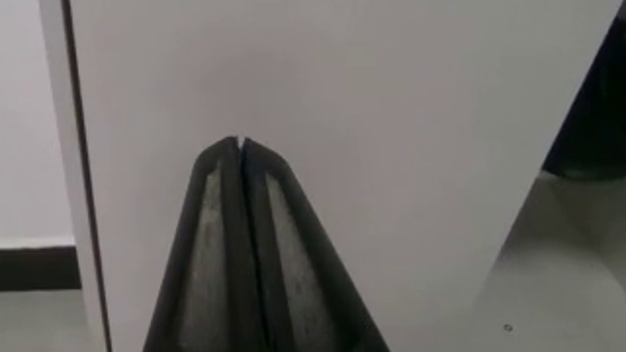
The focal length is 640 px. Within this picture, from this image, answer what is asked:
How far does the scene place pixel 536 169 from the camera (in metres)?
0.400

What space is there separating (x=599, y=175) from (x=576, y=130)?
0.042 metres

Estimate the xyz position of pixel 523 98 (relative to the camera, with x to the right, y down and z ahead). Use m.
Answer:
(0.106, -0.040, 0.362)

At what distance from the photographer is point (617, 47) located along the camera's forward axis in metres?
0.594

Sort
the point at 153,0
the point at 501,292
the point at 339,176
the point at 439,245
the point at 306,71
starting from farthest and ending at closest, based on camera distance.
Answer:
the point at 501,292 > the point at 439,245 > the point at 339,176 > the point at 306,71 > the point at 153,0

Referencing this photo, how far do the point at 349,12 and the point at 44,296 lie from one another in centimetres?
64.0

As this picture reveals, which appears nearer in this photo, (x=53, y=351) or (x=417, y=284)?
(x=417, y=284)

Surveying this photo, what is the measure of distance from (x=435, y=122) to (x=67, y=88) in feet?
0.625

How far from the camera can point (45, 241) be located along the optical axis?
74.1 cm

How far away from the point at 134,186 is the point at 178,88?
0.065 metres

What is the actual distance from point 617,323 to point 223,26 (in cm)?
58.1

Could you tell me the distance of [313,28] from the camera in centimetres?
30.3

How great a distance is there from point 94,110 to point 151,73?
0.034 meters

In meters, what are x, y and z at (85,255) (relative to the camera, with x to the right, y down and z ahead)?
(-0.130, 0.045, 0.352)

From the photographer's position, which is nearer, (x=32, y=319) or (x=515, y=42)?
(x=515, y=42)

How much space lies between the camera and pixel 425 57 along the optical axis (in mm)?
329

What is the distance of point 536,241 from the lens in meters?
0.779

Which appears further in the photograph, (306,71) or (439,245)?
(439,245)

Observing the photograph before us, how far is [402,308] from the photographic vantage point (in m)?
0.464

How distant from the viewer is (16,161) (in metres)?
0.665

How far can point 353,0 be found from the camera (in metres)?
0.299

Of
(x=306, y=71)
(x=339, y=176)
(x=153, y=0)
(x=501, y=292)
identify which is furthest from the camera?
(x=501, y=292)

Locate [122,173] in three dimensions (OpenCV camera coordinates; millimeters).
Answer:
(-100, -2, 328)
